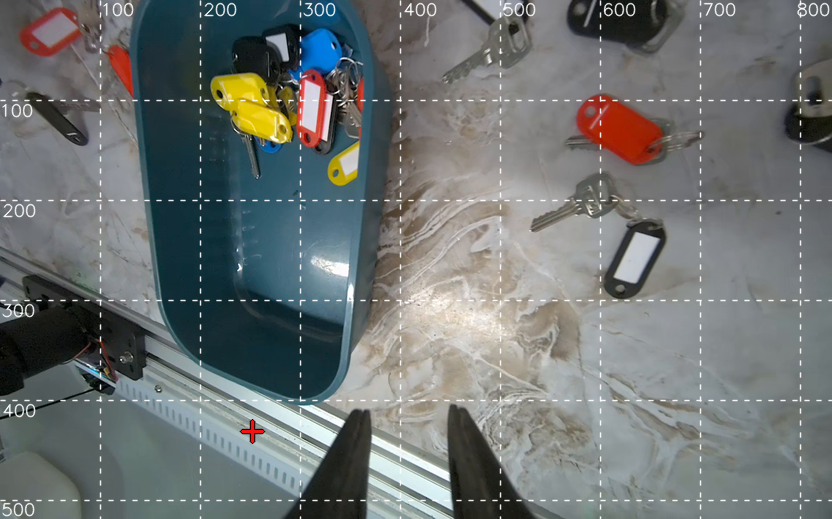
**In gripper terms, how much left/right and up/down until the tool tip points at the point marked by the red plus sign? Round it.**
left by 18 centimetres, down by 22 centimetres

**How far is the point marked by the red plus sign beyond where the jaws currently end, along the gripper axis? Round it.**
approx. 15 centimetres

